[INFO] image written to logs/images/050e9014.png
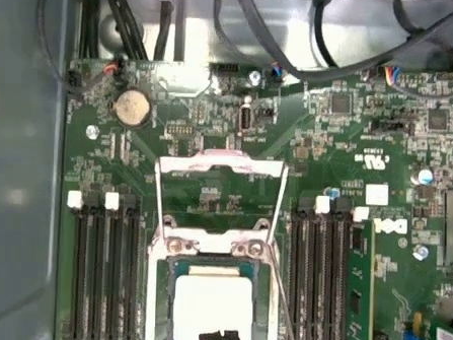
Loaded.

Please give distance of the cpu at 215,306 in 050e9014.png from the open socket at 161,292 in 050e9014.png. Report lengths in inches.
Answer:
1.3
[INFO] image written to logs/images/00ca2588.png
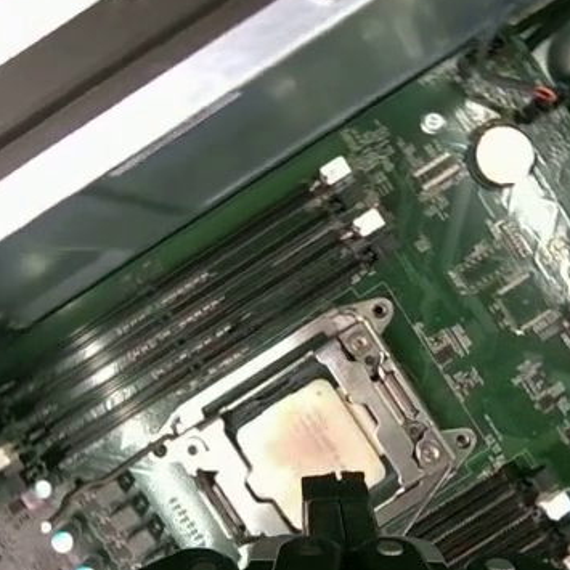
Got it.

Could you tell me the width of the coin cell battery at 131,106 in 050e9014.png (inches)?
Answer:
0.9
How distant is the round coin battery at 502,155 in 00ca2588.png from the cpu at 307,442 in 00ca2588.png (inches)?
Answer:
4.8
